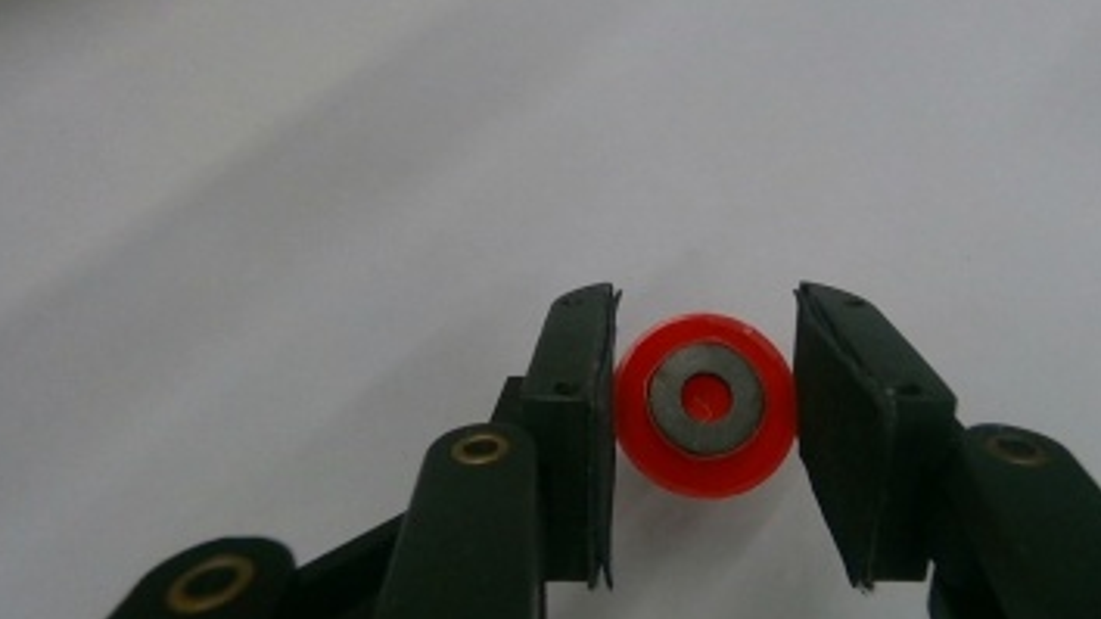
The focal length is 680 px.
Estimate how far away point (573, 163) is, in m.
0.159
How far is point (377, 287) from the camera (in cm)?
14.2
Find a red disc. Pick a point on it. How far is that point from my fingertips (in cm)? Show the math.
Where the fingertips would meet: pixel (692, 346), depth ≈ 11.4 cm
Red disc: pixel (704, 477), depth ≈ 8.9 cm
Forward = object depth - fingertip depth = 8.9 - 11.4 = -2.5 cm
Right of the fingertips ≈ 0.0 cm
Down from the fingertips ≈ 1.6 cm
Distance = √(forward² + right² + down²) = √((-2.5)² + 0.0² + 1.6²) = 3.0 cm
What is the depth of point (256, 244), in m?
0.144
